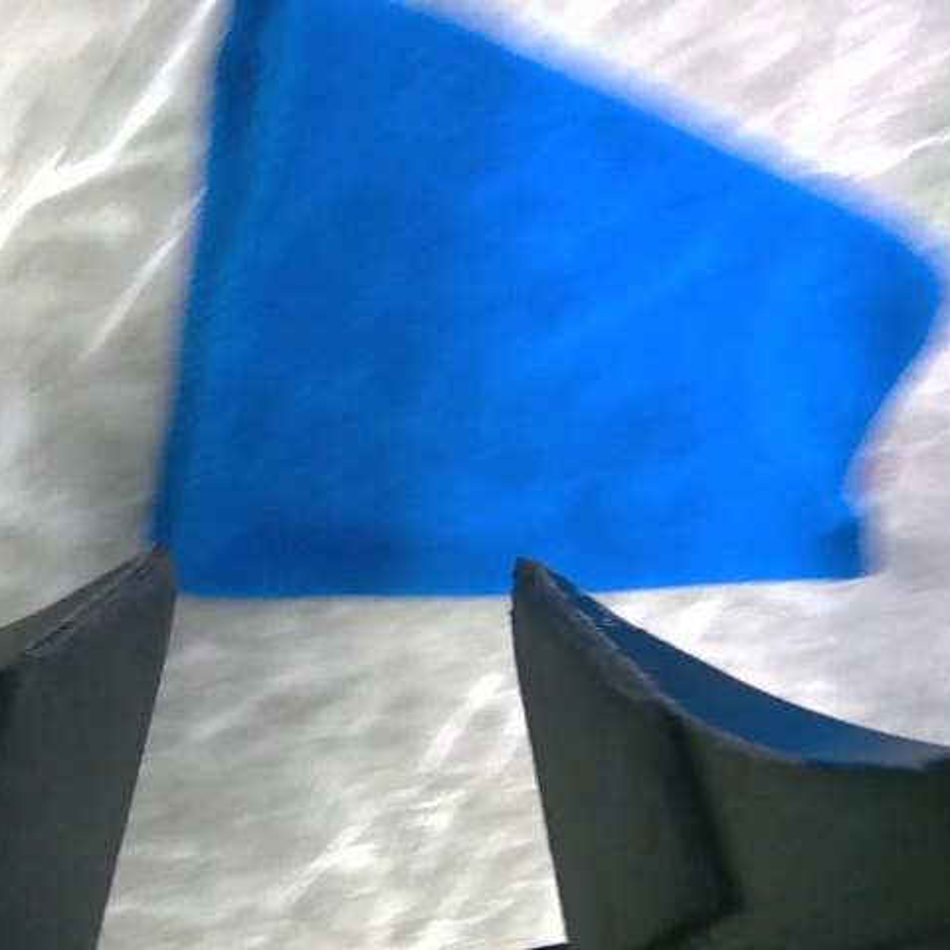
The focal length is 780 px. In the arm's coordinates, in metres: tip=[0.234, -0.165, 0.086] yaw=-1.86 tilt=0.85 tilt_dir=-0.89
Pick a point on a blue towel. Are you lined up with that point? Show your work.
Blue towel: at (507, 317)
Going straight down, the gripper lands at: (213, 501)
Gap right in the picture ~ 0.091 m
Gap up in the picture ~ 0.048 m
Picture right, in the arm's axes = (cos(yaw), sin(yaw)) = (cos(-1.86), sin(-1.86)) = (-0.285, -0.958)
Picture up, in the arm's axes = (-sin(yaw), cos(yaw)) = (0.958, -0.285)
Move = gap right * picture right + gap up * picture up = 0.091 * (-0.285, -0.958) + 0.048 * (0.958, -0.285) = (0.020, -0.101) m
Goal = tip + move = (0.234, -0.165) + (0.020, -0.101) = (0.254, -0.266) m
Length of the move = sqrt(0.020**2 + (-0.101)**2) = 0.103 m
Lined up (within 0.02 m)? 0.103 >= 0.02, so no
